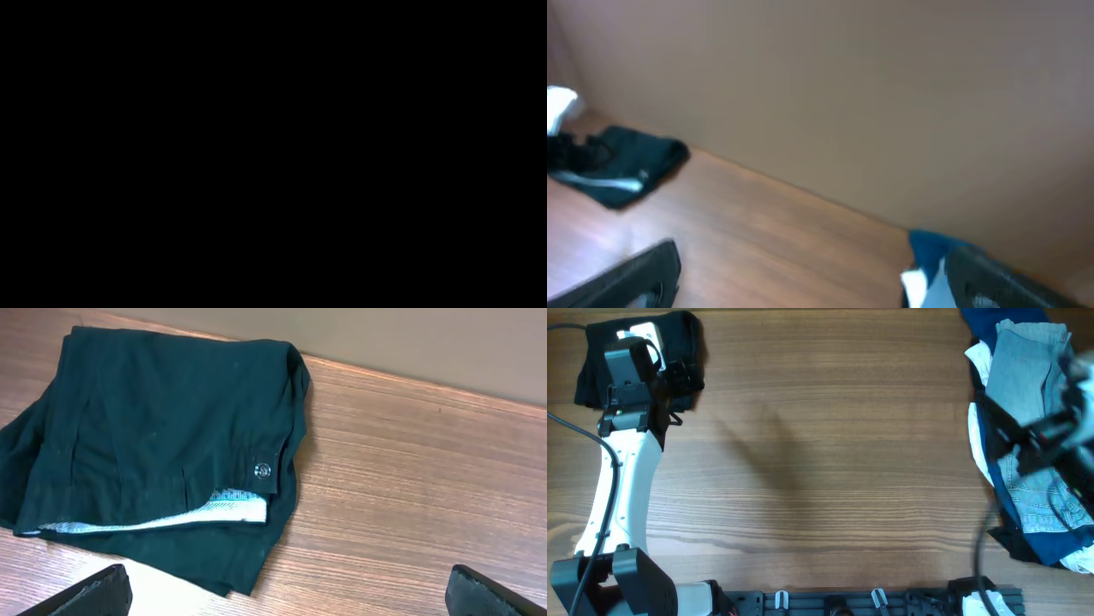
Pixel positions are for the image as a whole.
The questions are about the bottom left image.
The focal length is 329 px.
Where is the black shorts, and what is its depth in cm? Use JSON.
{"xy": [159, 434], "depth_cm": 32.9}
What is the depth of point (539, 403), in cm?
41.5
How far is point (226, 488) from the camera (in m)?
0.31
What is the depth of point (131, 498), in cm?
30.3
